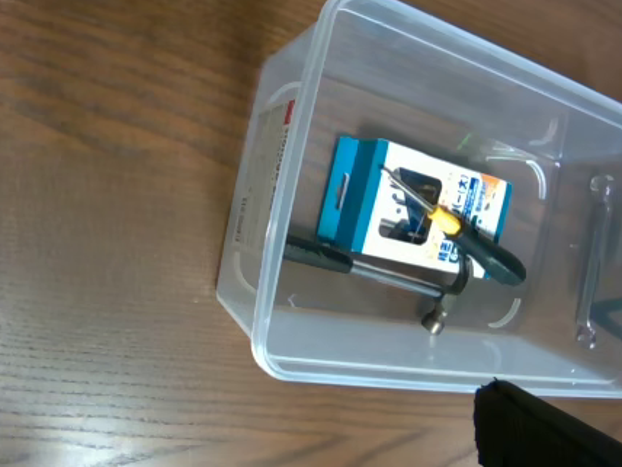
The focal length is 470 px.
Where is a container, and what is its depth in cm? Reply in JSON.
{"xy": [384, 76], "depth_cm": 31.7}
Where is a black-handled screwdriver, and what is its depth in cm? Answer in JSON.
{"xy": [497, 259], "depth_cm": 33.7}
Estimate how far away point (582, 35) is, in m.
0.41
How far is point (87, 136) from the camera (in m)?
0.27
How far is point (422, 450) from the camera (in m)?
0.39
